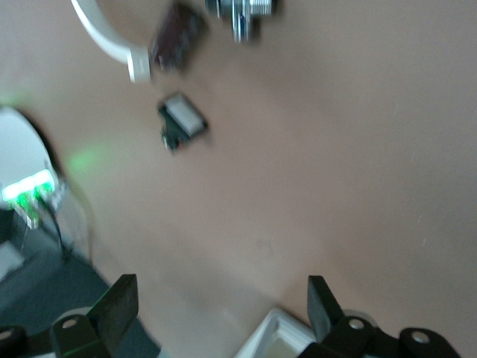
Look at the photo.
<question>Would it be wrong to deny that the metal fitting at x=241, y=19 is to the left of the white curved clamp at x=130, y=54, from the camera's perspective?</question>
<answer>no</answer>
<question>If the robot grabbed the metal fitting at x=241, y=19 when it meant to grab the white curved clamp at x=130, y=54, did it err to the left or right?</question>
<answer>right</answer>
